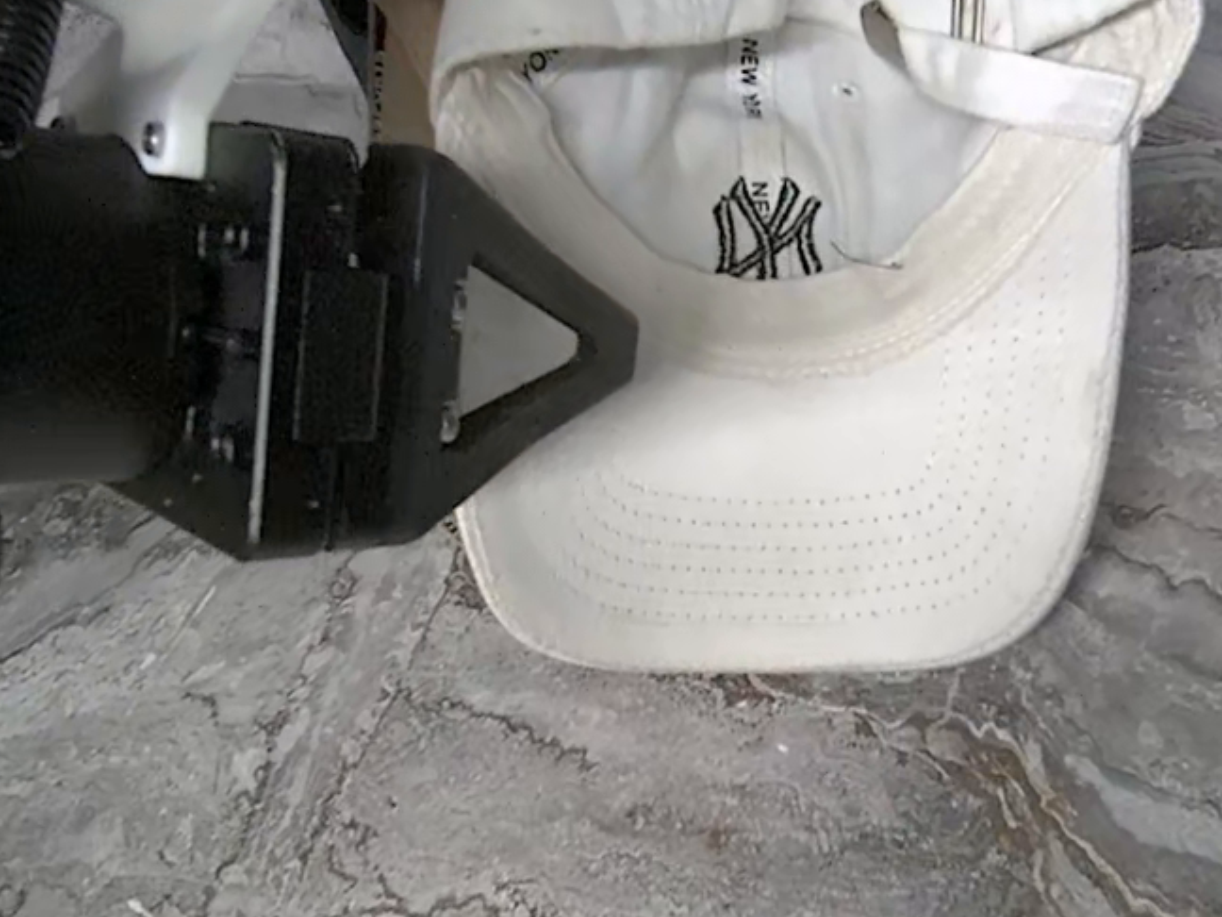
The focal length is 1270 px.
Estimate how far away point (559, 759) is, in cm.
37.0
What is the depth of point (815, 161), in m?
0.356
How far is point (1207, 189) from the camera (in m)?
0.398
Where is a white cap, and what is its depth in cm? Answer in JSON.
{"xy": [813, 50], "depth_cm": 35.8}
